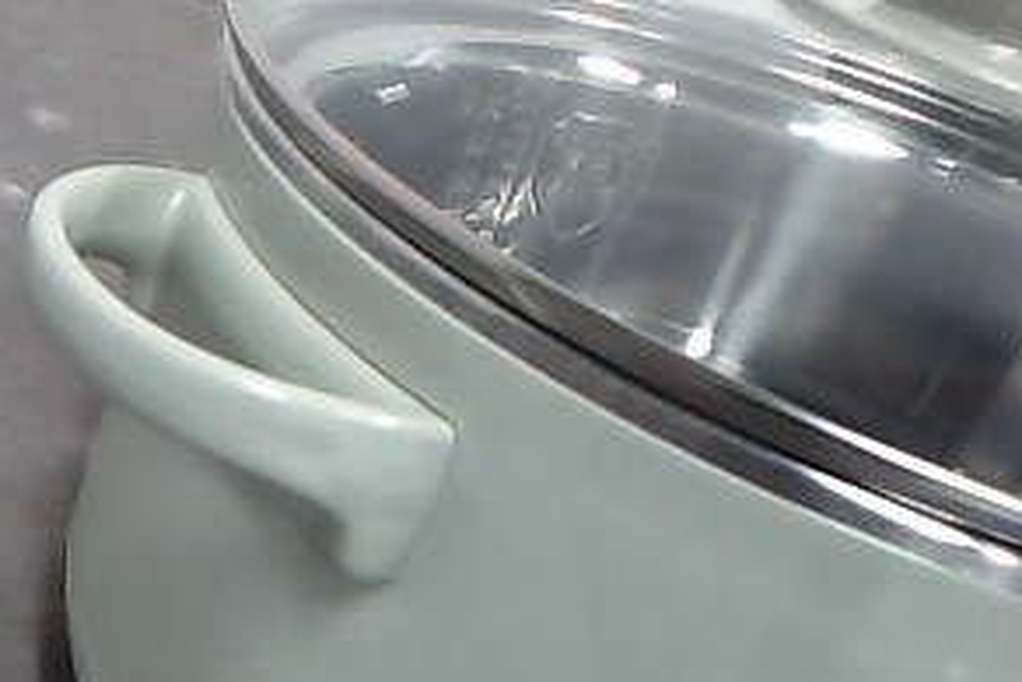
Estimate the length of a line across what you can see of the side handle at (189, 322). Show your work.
Actual size ≈ 7.1 cm
Opposite edges: (52, 183), (408, 544)
Size in pixels = √((408 − 52)² + (544 − 183)²) = 507 px
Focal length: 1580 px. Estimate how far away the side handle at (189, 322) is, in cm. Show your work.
Depth = focal length × actual size / size in pixels = 1580 × 7.1 / 507 = 22.1 cm
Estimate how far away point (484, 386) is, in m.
0.200
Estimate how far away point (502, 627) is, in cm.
20.9
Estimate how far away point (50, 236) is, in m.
0.214
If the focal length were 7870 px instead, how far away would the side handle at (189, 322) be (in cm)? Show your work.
Depth = focal length × actual size / size in pixels = 7870 × 7.1 / 507 = 110.2 cm
